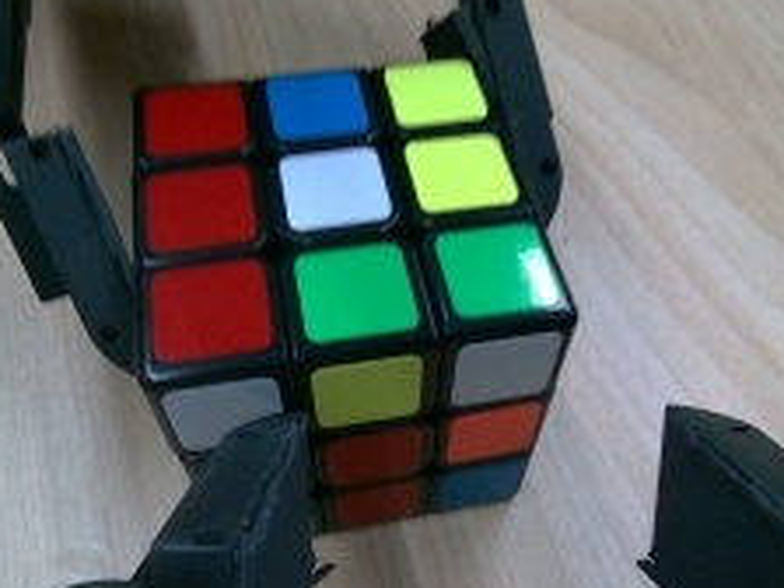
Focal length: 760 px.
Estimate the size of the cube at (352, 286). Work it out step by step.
Actual size ≈ 7.5 cm
Edges: (333, 70), (374, 519)
Size in pixels = √((374 − 333)² + (519 − 70)²) = 451 px
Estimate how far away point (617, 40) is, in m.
0.223
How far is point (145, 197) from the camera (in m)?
0.090
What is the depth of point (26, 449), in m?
0.147
